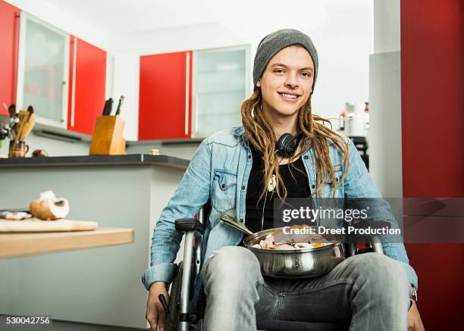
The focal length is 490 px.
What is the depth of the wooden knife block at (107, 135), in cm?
274.4
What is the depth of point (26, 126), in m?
2.994
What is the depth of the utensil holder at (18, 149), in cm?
287.5
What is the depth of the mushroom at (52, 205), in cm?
70.0
